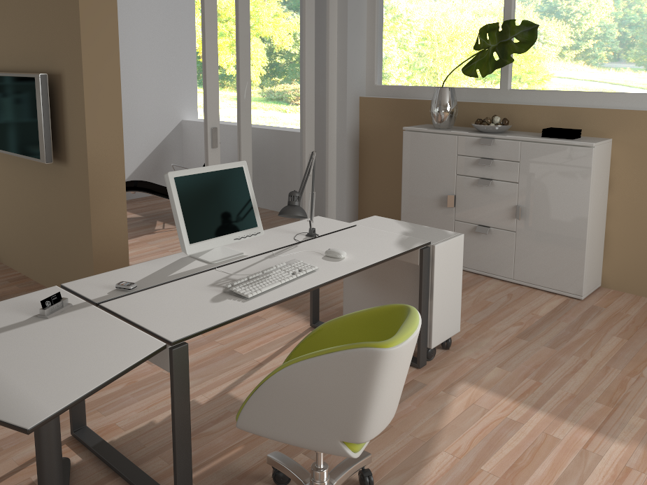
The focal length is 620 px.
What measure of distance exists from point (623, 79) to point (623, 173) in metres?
0.67

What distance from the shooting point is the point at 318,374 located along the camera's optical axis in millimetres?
1934

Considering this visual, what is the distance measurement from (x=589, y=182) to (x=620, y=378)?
4.50 feet

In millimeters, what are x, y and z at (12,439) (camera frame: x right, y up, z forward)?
(-1345, -843, 2791)

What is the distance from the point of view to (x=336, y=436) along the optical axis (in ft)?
6.46

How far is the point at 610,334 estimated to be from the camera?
3841 millimetres

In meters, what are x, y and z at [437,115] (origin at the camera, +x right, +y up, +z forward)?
(0.91, 1.00, 4.81)

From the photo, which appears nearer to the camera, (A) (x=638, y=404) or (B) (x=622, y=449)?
(B) (x=622, y=449)

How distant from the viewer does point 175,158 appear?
25.2 ft

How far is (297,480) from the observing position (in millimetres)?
2332

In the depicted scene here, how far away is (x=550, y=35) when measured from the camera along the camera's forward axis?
14.8ft

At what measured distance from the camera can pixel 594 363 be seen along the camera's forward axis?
11.4ft

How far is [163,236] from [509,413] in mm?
3786

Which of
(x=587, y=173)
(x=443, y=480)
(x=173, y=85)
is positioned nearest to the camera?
(x=443, y=480)

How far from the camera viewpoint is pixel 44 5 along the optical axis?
3.82 metres

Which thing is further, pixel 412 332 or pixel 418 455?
pixel 418 455

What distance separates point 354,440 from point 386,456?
82 centimetres

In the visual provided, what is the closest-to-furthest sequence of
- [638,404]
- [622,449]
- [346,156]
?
[622,449] < [638,404] < [346,156]

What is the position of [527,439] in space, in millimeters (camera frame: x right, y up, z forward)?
(885, -845, 2822)

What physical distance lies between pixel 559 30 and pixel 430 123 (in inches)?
50.5

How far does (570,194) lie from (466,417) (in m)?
1.96

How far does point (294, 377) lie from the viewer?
1.97m

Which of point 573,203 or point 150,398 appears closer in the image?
point 150,398
